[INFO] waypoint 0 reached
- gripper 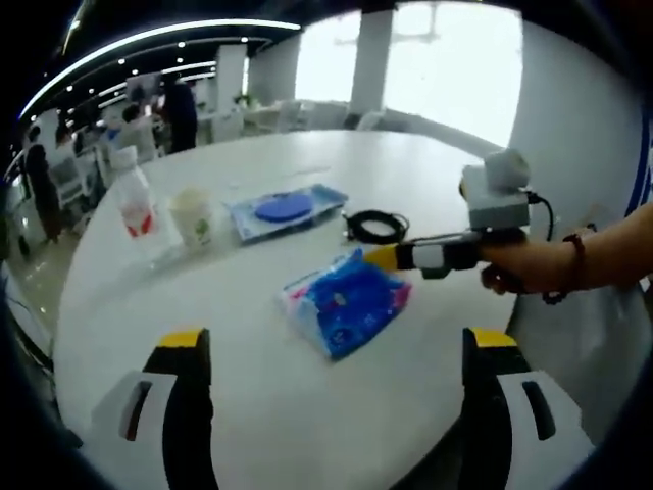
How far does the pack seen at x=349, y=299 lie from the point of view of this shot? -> 21.4 cm
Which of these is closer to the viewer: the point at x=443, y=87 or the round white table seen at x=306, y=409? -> the round white table seen at x=306, y=409
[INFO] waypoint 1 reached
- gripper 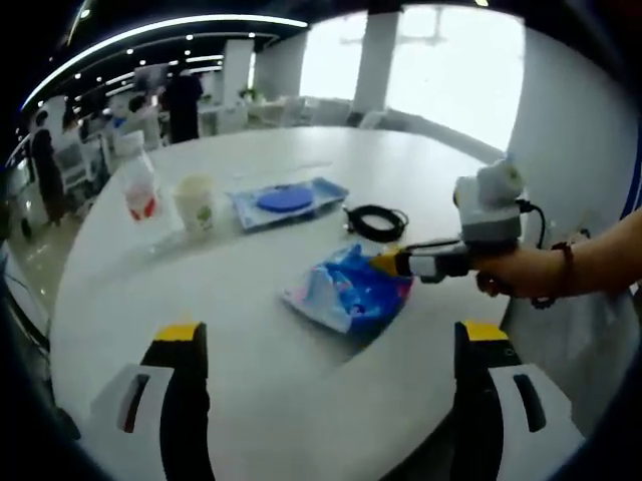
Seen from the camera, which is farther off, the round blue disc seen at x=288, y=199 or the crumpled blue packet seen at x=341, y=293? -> the round blue disc
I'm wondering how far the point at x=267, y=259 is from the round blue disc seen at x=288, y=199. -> 14.5 cm
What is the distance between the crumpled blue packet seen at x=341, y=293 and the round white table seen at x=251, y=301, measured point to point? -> 10.0 cm
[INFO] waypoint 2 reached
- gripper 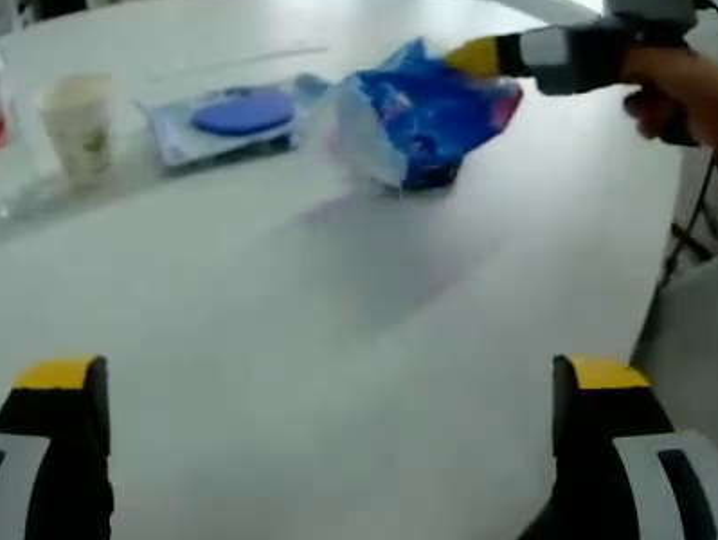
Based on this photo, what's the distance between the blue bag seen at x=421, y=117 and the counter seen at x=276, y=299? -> 14.5 cm
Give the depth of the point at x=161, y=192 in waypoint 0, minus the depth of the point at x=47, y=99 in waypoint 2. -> 23.1 cm
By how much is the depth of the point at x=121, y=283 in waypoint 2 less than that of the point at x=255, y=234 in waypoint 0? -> 10.9 cm
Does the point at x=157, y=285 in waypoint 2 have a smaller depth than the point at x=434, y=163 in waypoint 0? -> yep
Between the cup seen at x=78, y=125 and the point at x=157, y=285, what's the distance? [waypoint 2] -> 13.4 cm
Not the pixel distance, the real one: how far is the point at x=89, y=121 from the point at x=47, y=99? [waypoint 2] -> 4.8 cm
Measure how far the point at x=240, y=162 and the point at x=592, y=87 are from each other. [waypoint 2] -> 28.0 cm
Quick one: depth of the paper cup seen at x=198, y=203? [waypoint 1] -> 24.8 cm
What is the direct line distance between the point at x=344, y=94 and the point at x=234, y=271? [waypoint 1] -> 373.8 cm
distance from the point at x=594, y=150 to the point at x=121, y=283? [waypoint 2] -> 58.9 cm
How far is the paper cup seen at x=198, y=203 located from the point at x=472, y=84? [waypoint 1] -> 265.5 cm
